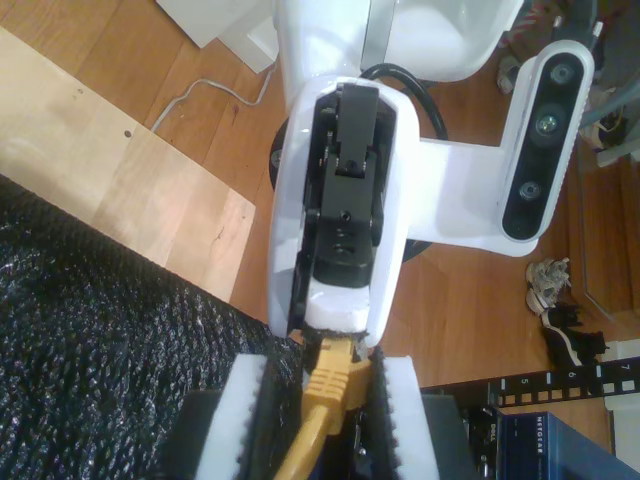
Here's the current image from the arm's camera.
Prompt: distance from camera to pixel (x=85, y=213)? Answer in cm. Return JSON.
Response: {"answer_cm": 61.3}

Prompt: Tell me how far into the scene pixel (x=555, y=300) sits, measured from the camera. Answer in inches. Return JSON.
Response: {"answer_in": 117.1}

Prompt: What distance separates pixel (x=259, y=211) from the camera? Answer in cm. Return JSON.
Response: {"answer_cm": 188.7}

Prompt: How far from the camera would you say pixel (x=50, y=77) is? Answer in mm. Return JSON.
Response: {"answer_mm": 627}

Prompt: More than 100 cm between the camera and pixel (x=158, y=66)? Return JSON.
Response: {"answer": true}

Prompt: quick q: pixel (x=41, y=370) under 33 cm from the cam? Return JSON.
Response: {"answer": false}

